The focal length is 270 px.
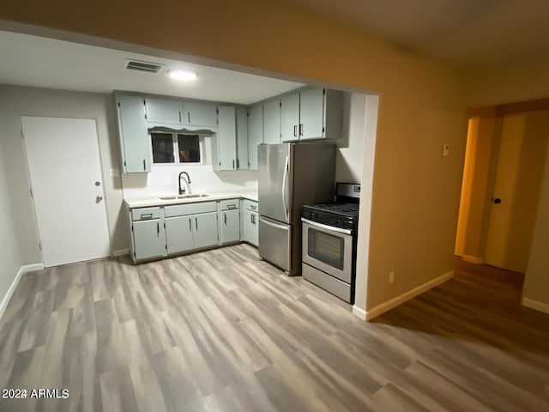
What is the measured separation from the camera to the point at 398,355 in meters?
2.06

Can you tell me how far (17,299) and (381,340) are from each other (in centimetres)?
373

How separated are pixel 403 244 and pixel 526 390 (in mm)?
1284

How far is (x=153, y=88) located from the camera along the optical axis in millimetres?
3623

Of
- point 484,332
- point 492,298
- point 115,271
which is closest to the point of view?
point 484,332

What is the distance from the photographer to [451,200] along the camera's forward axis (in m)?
3.08

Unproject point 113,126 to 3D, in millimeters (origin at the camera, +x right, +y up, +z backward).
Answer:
(-2361, 1165, -3969)

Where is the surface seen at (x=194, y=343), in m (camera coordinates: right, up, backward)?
(-0.66, -1.13, -2.21)

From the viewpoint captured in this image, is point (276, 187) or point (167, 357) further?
point (276, 187)

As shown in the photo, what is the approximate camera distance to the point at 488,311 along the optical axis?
8.72 feet

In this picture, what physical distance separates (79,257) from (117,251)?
1.58 ft

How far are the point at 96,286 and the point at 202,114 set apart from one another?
2.83 metres

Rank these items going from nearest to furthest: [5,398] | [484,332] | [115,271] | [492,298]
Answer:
1. [5,398]
2. [484,332]
3. [492,298]
4. [115,271]

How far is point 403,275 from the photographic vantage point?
2779mm

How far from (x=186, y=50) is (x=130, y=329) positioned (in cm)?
230

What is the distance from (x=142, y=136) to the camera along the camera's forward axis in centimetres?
395

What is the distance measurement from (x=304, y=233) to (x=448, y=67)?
2.24 m

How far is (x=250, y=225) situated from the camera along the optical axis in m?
4.51

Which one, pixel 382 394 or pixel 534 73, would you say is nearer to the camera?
pixel 382 394

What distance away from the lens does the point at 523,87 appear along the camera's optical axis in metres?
2.52

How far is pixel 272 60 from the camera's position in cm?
156

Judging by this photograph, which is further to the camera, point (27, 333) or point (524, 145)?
point (524, 145)

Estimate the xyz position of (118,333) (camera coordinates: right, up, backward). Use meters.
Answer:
(-1.35, -1.10, -2.34)
